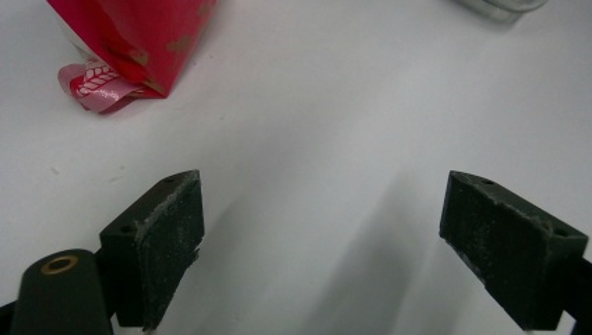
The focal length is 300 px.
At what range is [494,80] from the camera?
16.8 cm

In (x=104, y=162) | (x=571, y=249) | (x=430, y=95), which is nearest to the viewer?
(x=571, y=249)

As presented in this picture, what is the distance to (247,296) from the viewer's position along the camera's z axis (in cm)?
10.2

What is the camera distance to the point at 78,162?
0.381 ft

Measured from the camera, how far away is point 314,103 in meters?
0.14

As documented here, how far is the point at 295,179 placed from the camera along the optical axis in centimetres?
12.4

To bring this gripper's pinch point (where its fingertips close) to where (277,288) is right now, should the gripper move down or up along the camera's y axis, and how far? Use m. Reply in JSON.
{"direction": "down", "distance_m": 0.034}

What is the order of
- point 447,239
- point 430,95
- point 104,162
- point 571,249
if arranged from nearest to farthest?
point 571,249
point 447,239
point 104,162
point 430,95

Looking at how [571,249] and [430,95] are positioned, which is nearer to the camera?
[571,249]

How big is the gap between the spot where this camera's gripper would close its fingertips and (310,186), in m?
0.01

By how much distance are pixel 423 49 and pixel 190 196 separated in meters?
0.16

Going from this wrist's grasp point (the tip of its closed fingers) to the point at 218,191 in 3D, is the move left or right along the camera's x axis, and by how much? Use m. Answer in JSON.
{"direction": "left", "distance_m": 0.040}

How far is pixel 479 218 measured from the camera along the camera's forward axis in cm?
7.9

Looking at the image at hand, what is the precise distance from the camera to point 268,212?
0.381 feet

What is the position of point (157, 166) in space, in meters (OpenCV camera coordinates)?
(-0.055, 0.000, 0.119)

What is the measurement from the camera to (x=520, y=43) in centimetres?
18.7

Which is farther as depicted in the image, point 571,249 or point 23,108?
point 23,108

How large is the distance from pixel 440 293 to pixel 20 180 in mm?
160

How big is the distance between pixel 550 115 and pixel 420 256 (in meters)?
0.12

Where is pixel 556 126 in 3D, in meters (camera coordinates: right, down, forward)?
(0.135, -0.021, 0.156)

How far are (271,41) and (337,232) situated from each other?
4.19 inches

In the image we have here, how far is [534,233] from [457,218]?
0.076 ft

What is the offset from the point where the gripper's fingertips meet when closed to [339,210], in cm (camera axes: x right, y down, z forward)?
(0.8, 0.9, 0.7)

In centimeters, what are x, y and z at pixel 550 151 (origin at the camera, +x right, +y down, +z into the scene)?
(12.5, -0.8, 14.8)

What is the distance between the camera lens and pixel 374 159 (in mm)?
133

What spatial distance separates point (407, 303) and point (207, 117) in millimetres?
108

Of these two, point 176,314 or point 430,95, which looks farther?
point 430,95
